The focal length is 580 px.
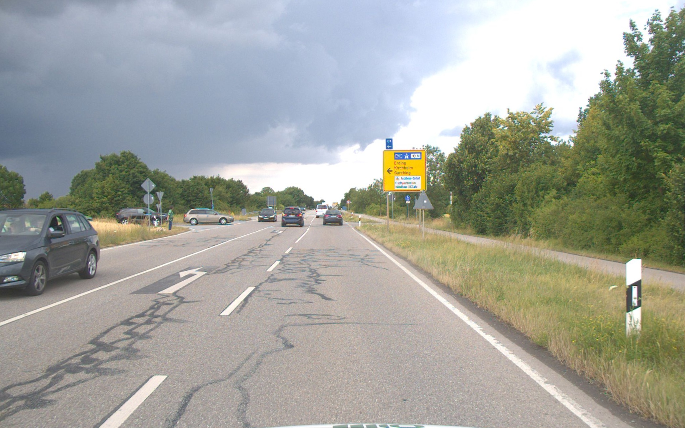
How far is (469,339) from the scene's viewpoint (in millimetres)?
6799

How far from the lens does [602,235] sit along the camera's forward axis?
67.2 feet

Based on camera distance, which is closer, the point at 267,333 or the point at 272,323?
the point at 267,333

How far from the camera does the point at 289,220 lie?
158 ft

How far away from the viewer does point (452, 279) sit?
11586 millimetres

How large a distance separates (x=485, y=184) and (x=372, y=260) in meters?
21.6

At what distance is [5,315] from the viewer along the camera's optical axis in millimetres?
8190

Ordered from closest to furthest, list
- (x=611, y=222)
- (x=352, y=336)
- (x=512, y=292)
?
1. (x=352, y=336)
2. (x=512, y=292)
3. (x=611, y=222)

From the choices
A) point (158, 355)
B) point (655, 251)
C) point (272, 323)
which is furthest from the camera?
point (655, 251)

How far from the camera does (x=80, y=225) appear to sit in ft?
39.8

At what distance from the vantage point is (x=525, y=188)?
29.5 metres

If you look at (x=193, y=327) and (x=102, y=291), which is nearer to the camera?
(x=193, y=327)

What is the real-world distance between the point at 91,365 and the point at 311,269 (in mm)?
9245

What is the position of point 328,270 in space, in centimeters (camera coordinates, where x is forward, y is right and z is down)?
(1415, -48, 142)

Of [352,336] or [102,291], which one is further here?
[102,291]

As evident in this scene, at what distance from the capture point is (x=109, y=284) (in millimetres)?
11488

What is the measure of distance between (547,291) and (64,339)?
693cm

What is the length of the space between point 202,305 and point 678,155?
16.8m

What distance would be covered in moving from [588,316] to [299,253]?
13.8m

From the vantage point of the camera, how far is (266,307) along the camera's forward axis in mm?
8927

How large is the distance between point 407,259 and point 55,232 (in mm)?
9689

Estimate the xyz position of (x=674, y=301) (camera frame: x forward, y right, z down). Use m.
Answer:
(7.69, 4.36, 1.16)

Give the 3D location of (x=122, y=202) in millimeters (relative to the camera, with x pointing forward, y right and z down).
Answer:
(79380, -31061, -1087)
